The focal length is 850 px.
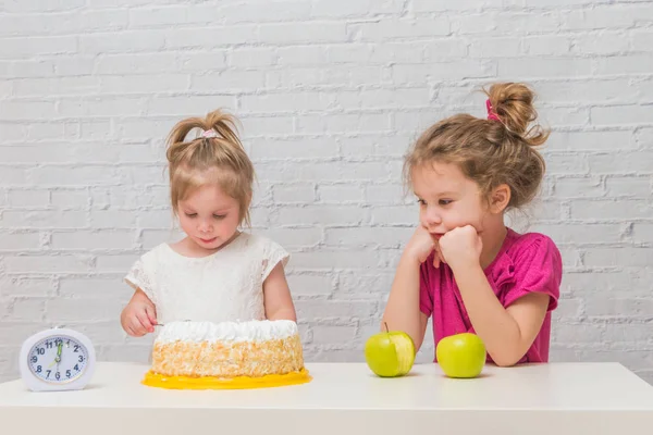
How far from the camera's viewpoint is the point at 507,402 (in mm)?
1249

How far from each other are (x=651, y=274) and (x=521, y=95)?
102 centimetres

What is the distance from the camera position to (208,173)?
2232mm

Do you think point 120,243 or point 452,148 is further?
point 120,243

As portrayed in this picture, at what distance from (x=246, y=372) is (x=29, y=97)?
194 centimetres

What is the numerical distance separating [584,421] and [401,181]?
1.71 m

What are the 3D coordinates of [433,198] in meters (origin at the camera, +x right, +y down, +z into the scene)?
(0.25, -0.05, 2.00)

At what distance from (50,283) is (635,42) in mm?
2163

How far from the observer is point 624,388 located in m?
1.38

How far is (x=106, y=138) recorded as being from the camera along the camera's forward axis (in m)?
3.00

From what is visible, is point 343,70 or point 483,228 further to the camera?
point 343,70

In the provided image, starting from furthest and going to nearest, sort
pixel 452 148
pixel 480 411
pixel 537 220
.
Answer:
1. pixel 537 220
2. pixel 452 148
3. pixel 480 411

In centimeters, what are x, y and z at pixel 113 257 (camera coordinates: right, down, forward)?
(-75, 14, 298)

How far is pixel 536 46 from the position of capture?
110 inches

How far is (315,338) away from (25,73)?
1412 millimetres

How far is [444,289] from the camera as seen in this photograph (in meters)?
2.14

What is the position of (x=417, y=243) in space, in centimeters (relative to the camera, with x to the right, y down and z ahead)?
(22, 6, 202)

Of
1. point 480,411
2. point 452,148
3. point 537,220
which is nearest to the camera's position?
point 480,411

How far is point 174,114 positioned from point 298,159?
0.47 metres

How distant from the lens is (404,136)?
112 inches

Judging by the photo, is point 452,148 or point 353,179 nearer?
point 452,148

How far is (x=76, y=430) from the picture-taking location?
50.1 inches

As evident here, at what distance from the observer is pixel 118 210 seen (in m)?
2.98
